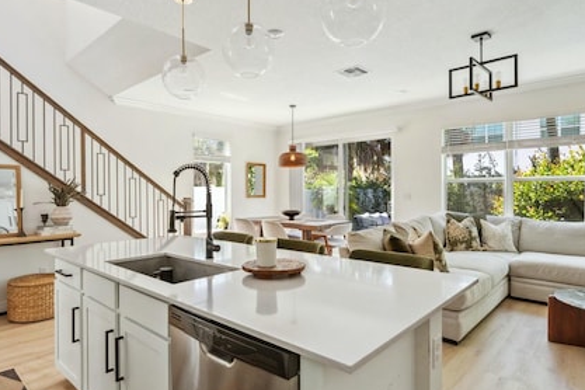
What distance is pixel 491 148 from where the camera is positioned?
5.37m

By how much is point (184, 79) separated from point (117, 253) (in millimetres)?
1185

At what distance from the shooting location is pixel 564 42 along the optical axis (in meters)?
3.55

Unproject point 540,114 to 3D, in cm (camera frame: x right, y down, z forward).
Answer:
(321, -105, 495)

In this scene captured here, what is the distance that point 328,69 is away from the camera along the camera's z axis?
166 inches

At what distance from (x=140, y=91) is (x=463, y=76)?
4.24 metres

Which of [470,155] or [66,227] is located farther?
[470,155]

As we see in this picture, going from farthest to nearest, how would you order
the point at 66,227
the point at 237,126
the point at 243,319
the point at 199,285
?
the point at 237,126
the point at 66,227
the point at 199,285
the point at 243,319

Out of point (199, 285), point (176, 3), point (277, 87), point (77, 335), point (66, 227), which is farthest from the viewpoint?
point (277, 87)

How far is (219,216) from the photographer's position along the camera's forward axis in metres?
6.95

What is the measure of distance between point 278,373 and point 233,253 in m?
1.30

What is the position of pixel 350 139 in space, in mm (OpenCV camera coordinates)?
(1053, -1042, 6981)

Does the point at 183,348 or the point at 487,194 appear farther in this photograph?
the point at 487,194

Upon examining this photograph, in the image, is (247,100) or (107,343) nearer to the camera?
(107,343)

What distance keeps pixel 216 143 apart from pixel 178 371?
232 inches

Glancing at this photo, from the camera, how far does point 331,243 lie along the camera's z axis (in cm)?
611

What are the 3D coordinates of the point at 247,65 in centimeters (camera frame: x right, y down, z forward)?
(-26, -73, 205)

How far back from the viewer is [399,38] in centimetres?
336

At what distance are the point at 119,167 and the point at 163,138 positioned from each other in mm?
933

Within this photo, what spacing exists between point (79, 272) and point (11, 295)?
6.90 ft

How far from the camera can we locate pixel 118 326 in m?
1.68

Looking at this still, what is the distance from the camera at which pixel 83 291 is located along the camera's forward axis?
6.39 feet

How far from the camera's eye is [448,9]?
2.81 m
